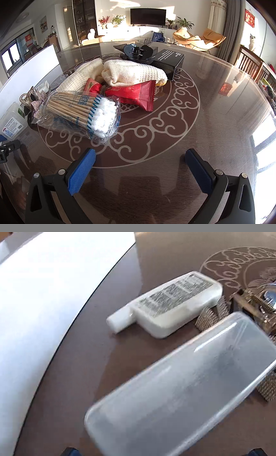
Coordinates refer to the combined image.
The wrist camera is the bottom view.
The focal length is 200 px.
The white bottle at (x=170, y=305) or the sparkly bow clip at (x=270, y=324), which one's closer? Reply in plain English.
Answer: Of the white bottle at (x=170, y=305) and the sparkly bow clip at (x=270, y=324), the one nearer the lens is the sparkly bow clip.
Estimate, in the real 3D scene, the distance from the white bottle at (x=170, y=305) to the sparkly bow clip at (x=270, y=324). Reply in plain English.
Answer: Taking depth into account, the white bottle at (x=170, y=305) and the sparkly bow clip at (x=270, y=324) are 8.6 centimetres apart.
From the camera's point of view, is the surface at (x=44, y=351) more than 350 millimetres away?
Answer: No.
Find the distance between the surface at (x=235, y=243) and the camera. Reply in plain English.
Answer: The surface at (x=235, y=243) has a depth from the camera of 29.7 centimetres.
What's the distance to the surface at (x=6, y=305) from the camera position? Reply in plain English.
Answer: The surface at (x=6, y=305) is at a depth of 12.5 centimetres.
